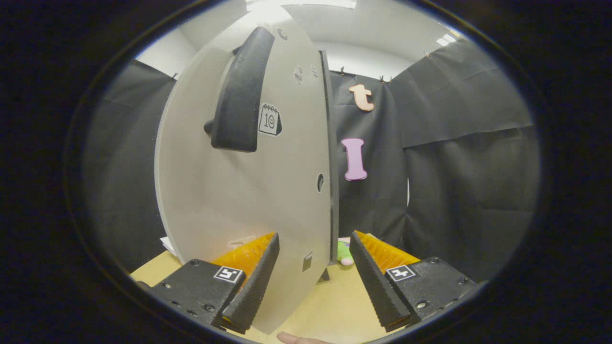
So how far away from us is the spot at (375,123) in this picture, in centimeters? Around 102.0 cm.
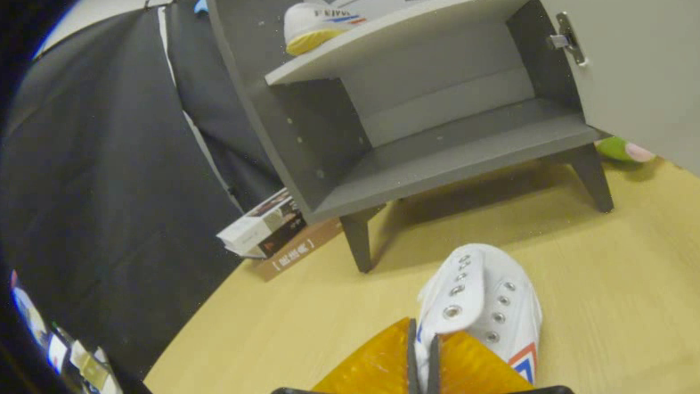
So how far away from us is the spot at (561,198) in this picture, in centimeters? Around 30.5 cm.
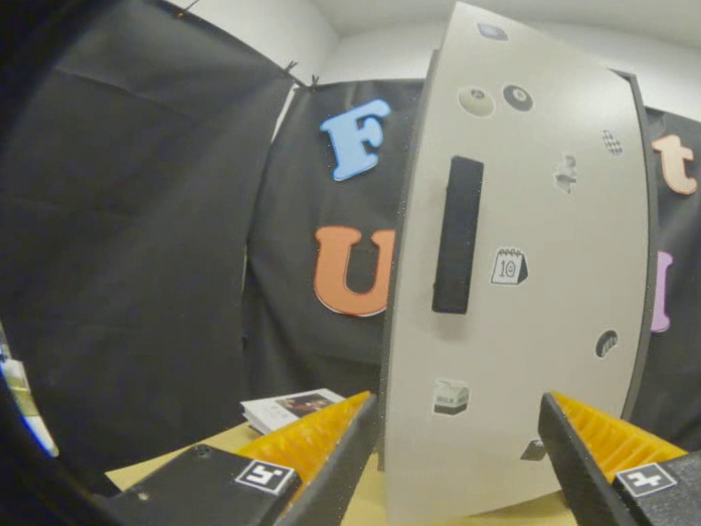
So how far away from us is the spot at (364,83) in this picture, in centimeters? Around 109.3 cm.
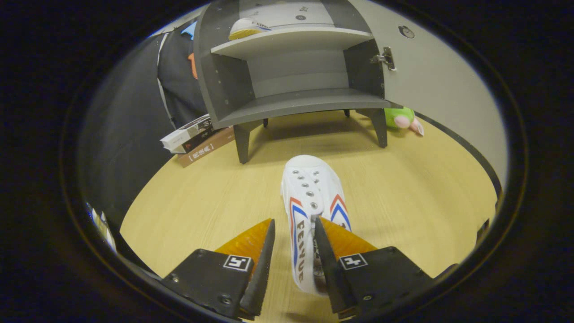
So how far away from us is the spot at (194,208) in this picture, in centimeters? Around 21.5 cm.
